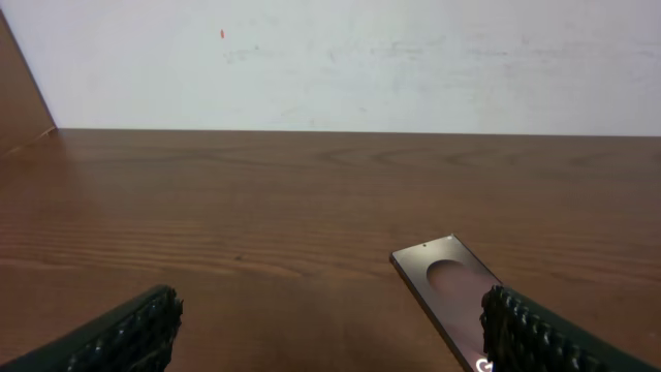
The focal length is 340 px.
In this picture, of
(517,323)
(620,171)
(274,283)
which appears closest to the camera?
(517,323)

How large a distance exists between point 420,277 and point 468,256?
0.057 meters

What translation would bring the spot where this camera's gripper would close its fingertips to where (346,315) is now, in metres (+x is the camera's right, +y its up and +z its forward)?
(0.012, -0.076, 0.188)

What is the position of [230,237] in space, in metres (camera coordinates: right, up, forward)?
(-0.112, -0.056, 0.369)

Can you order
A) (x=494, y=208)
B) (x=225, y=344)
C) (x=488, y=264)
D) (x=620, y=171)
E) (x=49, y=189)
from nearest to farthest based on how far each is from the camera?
(x=225, y=344), (x=488, y=264), (x=494, y=208), (x=49, y=189), (x=620, y=171)

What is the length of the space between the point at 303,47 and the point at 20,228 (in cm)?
44.2

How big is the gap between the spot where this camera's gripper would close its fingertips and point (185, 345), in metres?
0.220

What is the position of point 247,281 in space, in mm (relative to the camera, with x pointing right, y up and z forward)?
(-81, -90, 315)

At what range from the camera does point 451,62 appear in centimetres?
54.6

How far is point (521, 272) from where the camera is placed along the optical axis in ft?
1.063

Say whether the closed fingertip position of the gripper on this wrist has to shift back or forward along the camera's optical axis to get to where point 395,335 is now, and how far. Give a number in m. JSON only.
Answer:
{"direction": "forward", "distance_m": 0.173}

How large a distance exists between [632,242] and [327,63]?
465 millimetres

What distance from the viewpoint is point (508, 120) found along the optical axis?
596mm

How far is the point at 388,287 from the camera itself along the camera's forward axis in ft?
1.014

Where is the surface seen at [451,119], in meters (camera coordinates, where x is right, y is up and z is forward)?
(0.212, 0.119, 0.597)

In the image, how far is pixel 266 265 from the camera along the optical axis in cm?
33.4

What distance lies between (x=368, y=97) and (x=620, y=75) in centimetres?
41.8

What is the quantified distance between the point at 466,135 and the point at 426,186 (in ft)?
0.679

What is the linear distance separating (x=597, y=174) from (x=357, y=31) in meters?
0.417

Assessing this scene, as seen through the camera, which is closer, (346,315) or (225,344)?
(225,344)

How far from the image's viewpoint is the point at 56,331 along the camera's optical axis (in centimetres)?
27.0

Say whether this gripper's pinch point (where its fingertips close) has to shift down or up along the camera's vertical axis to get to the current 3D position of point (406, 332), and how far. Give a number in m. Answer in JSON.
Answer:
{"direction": "down", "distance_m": 0.084}

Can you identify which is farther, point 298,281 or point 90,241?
point 90,241

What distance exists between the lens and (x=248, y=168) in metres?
0.500

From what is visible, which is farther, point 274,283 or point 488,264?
point 488,264

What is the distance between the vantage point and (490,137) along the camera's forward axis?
1.951ft

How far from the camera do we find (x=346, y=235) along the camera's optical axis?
0.372 m
